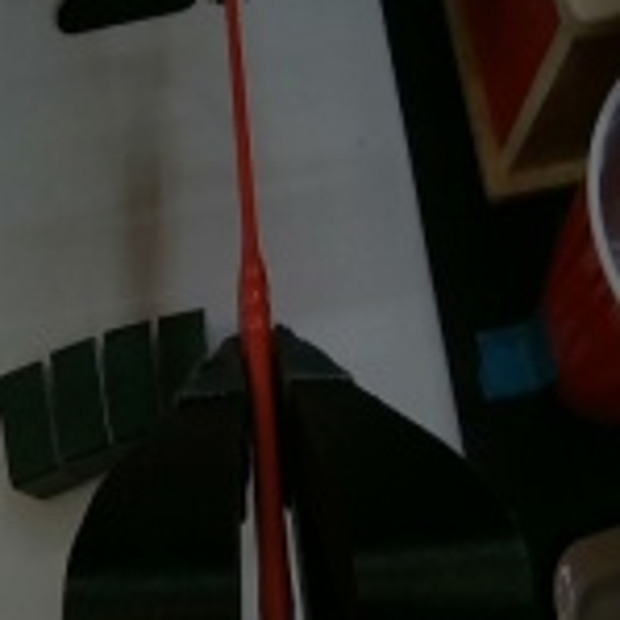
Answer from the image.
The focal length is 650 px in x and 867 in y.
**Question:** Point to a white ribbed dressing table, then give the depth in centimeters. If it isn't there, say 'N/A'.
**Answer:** N/A

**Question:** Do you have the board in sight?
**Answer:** Yes

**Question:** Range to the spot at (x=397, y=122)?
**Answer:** Approximately 33.4 cm

